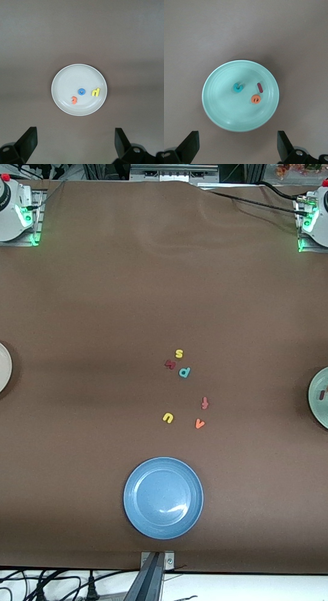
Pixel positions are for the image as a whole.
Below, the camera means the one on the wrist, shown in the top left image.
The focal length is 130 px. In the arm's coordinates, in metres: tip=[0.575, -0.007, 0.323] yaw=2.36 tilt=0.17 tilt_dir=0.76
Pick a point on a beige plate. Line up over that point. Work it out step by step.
Beige plate: pixel (64, 78)
Spot straight below the gripper: (82, 74)
Offset right in the image ≈ -0.064 m
Offset up in the image ≈ -0.016 m
Image right, in the arm's axes = (cos(yaw), sin(yaw)) = (cos(2.36), sin(2.36)) = (-0.710, 0.704)
Image up, in the arm's axes = (-sin(yaw), cos(yaw)) = (-0.704, -0.710)
Move = offset right × image right + offset up × image up = -0.064 × (-0.710, 0.704) + (-0.016) × (-0.704, -0.710) = (0.057, -0.034) m
New position = tip + move = (0.575, -0.007) + (0.057, -0.034) = (0.632, -0.041) m
Distance to move = √(0.057² + (-0.034)²) = 0.066 m
Lined up already (within 0.02 m)? 0.066 ≥ 0.02, so no
